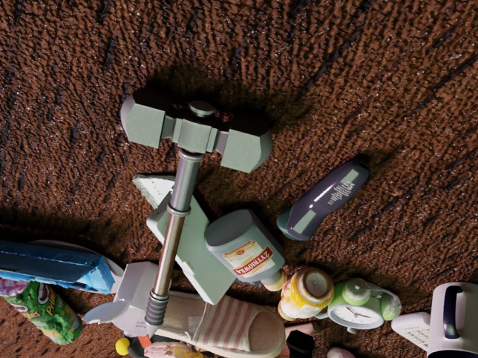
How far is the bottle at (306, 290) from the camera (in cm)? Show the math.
Edge pixels: (281, 293), (333, 293)
True span across the line of sight ≈ 7.5 cm
Span in the image = 333 - 281 = 52 px
Focal length ≈ 680 px
Distance = focal length × true span / span in the image = 680 × 7.5 / 52 = 98.1 cm
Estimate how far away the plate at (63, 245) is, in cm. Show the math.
Edge pixels: (33, 240), (117, 290)
True span across the line of sight ≈ 16.0 cm
Span in the image = √((117 - 33)² + (290 - 240)²) = 98 px
Distance = focal length × true span / span in the image = 680 × 16.0 / 98 = 111.0 cm
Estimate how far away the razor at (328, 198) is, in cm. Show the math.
Edge pixels: (284, 235), (367, 163)
True span across the line of sight ≈ 12.1 cm
Span in the image = √((367 - 284)² + (235 - 163)²) = 110 px
Distance = focal length × true span / span in the image = 680 × 12.1 / 110 = 74.8 cm
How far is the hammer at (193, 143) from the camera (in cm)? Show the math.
Edge pixels: (130, 95), (158, 327)
True span across the line of sight ≈ 26.3 cm
Span in the image = √((158 - 130)² + (327 - 95)²) = 234 px
Distance = focal length × true span / span in the image = 680 × 26.3 / 234 = 76.4 cm
